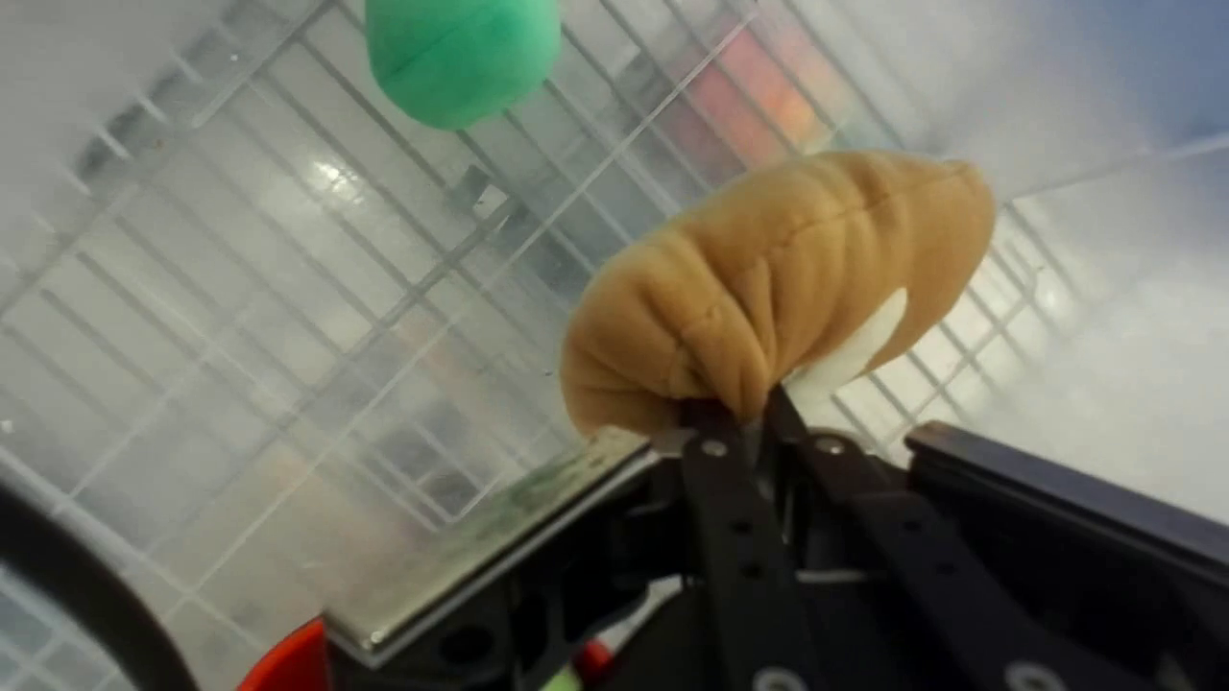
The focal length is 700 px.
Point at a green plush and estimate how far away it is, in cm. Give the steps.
Position in the image: (463, 54)
Opposite edges: (371, 64), (551, 64)
Size in the image = 551 − 371 = 180 px
Physical size ≈ 6.0 cm
Distance = focal length × physical size / size in the image = 700 × 6.0 / 180 = 23.3 cm
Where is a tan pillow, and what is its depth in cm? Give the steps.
Position in the image: (830, 250)
Opposite edges: (730, 186), (805, 365)
Size in the image = √((805 − 730)² + (365 − 186)²) = 194 px
Physical size ≈ 4.4 cm
Distance = focal length × physical size / size in the image = 700 × 4.4 / 194 = 15.9 cm
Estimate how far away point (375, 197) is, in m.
0.28
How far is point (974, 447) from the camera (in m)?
0.12
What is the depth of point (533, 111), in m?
0.28
